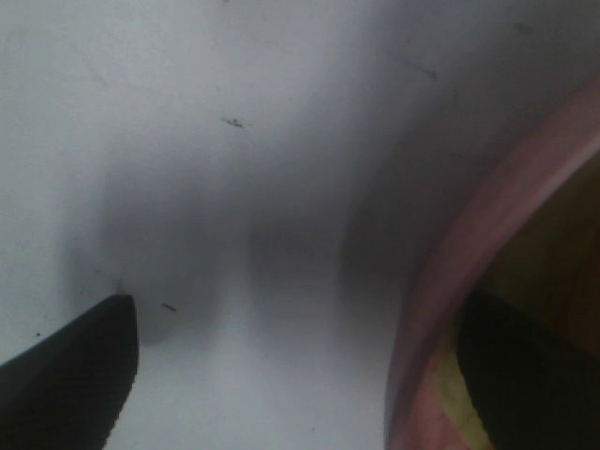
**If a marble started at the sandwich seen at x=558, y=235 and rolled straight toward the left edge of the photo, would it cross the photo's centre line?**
yes

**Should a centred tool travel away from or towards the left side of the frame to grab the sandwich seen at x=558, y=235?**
away from

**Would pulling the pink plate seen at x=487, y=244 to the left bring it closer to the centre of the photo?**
yes

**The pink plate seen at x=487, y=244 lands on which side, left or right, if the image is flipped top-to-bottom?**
right

